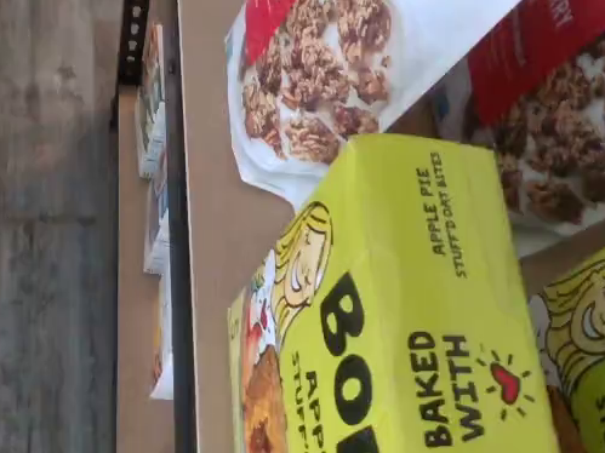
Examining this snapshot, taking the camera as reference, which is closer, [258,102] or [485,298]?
[485,298]

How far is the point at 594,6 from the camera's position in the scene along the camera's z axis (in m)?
0.33

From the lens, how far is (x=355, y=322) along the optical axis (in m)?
0.20

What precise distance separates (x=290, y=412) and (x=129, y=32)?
0.93 m

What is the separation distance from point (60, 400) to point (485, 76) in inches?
31.86

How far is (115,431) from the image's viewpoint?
3.284ft

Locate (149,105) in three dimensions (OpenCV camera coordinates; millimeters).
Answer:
(-207, -163, 985)

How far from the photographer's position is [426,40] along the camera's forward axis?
10.45 inches

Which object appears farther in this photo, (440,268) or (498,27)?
(498,27)

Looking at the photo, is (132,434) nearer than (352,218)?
No

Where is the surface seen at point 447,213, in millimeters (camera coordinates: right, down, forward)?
(42, -4, 210)

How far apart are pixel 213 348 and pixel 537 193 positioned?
0.17 meters

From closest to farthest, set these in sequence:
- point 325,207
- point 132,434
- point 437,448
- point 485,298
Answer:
point 437,448 → point 485,298 → point 325,207 → point 132,434

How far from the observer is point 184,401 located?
350 millimetres

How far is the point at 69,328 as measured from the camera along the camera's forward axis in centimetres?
104.7

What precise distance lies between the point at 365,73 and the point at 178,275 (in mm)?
159

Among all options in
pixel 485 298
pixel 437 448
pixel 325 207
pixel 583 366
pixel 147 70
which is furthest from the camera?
pixel 147 70

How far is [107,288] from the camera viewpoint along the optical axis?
3.584ft

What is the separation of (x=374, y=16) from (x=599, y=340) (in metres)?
0.15

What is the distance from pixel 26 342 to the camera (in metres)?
1.02

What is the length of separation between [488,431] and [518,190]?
8.29 inches

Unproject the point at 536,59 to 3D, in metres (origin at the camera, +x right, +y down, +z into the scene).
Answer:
(0.112, -0.080, 0.354)

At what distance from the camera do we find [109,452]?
0.99 metres
